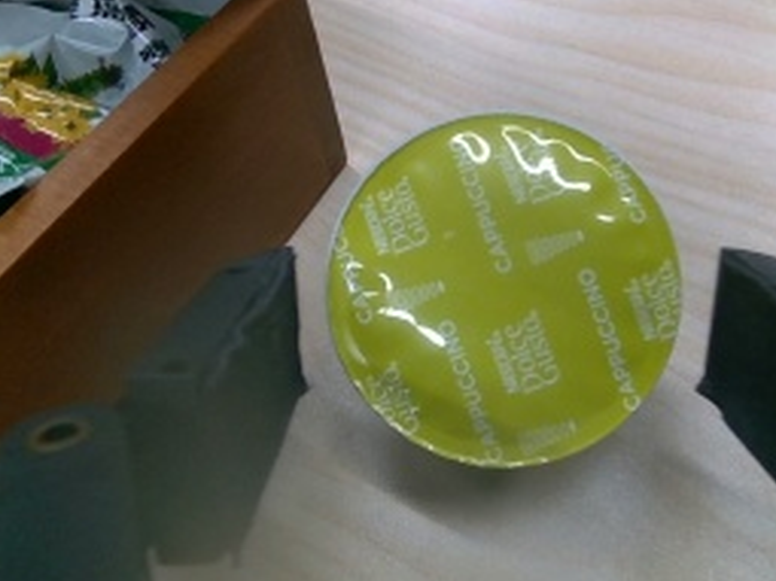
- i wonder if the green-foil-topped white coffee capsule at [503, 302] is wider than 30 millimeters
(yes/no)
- Yes
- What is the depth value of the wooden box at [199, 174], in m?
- The wooden box at [199, 174] sits about 0.109 meters away.
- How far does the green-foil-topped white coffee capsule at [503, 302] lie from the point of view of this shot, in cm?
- Looks like 8.7 centimeters.
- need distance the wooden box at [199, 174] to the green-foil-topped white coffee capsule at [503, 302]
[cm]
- My estimate is 5.7 centimeters.
